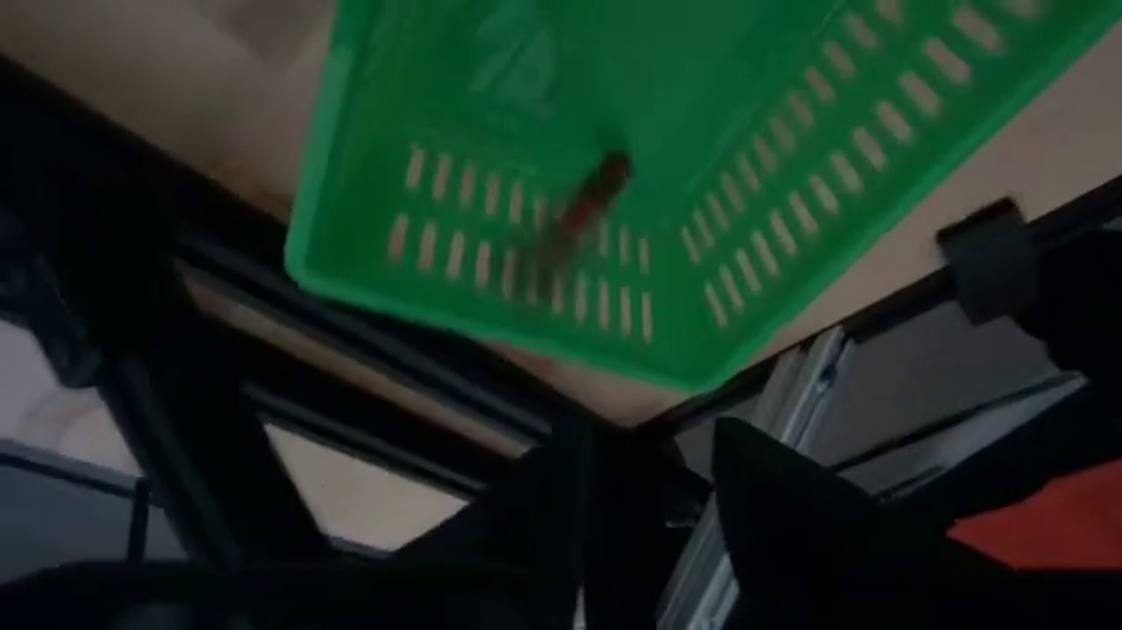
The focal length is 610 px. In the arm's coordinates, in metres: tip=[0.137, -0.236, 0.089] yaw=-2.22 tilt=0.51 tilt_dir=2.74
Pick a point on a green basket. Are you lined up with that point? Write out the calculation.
Green basket: at (681, 94)
Spot straight below the gripper: (588, 157)
Gap right in the picture ≈ 0.025 m
Gap up in the picture ≈ 0.018 m
Picture right, in the arm's axes = (cos(yaw), sin(yaw)) = (cos(-2.22), sin(-2.22)) = (-0.605, -0.797)
Picture up, in the arm's axes = (-sin(yaw), cos(yaw)) = (0.797, -0.605)
Move = gap right × picture right + gap up × picture up = 0.025 × (-0.605, -0.797) + 0.018 × (0.797, -0.605) = (-0.001, -0.031) m
Goal = tip + move = (0.137, -0.236) + (-0.001, -0.031) = (0.136, -0.267) m
Distance to move = √((-0.001)² + (-0.031)²) = 0.031 m
Lined up (within 0.02 m)? 0.031 ≥ 0.02, so no
